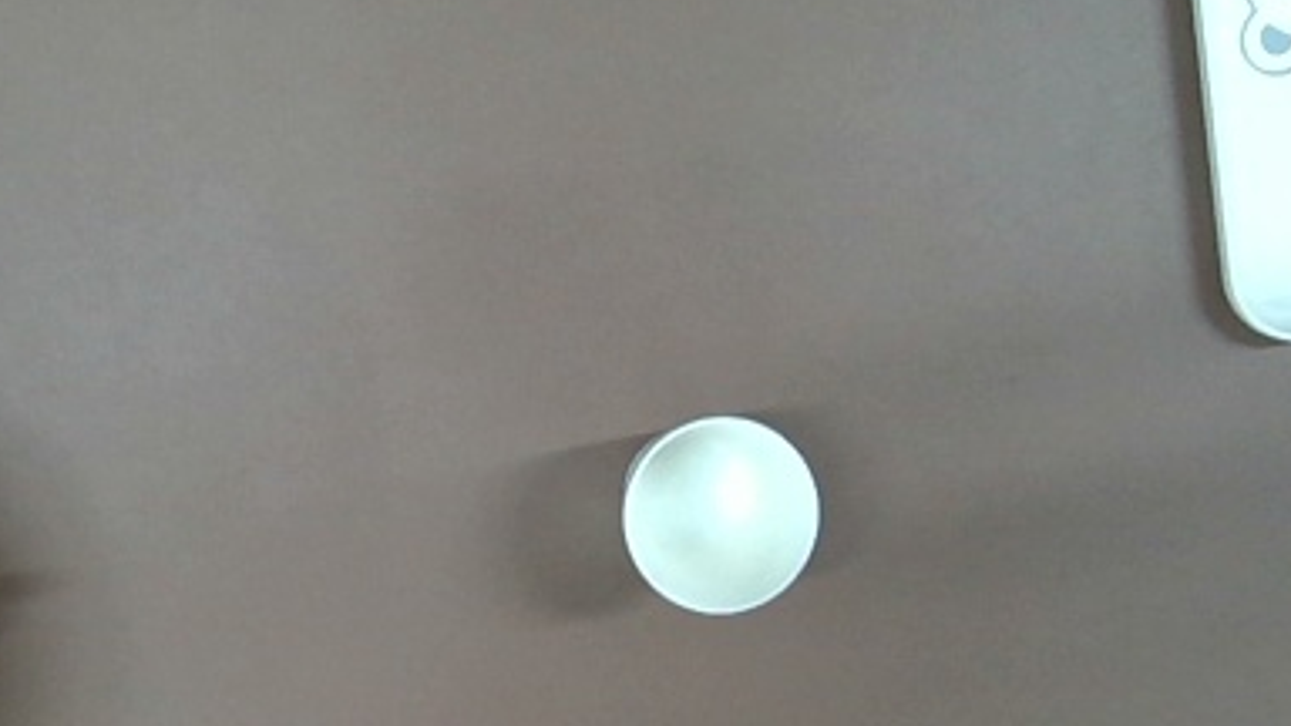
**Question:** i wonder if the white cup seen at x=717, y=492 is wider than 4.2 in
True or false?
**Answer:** false

